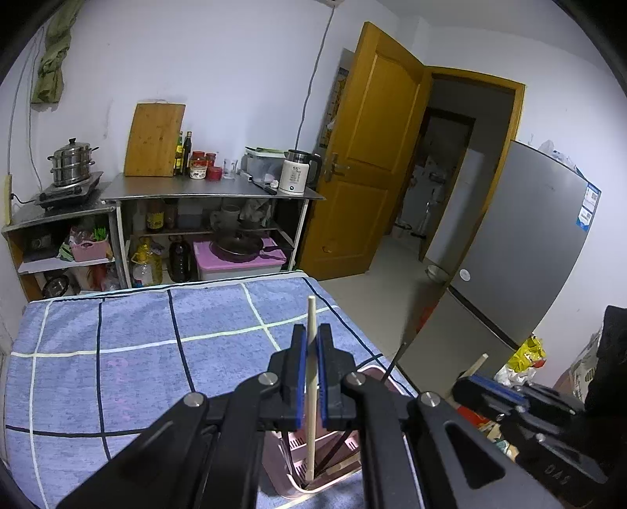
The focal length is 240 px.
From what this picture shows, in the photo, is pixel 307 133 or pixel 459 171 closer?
pixel 307 133

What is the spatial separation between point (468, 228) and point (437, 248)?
52.0 cm

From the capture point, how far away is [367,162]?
1505 millimetres

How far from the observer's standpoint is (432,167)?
326.4 centimetres

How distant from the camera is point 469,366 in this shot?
0.929m

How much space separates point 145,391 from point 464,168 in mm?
3134

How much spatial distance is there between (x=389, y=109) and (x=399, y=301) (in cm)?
154.6

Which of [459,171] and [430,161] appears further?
[430,161]

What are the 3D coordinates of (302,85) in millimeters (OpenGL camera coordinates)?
(-52, 1242, -1291)

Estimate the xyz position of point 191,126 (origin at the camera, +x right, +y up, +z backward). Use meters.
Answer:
(-0.705, 0.844, -1.120)

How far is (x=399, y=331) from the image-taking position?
163.6 centimetres

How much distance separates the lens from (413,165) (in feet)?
10.001

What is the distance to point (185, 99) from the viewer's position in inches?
39.49

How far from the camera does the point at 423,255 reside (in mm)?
2942

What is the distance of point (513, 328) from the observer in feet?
2.434

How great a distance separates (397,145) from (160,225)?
171.5cm

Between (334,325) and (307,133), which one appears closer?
(334,325)
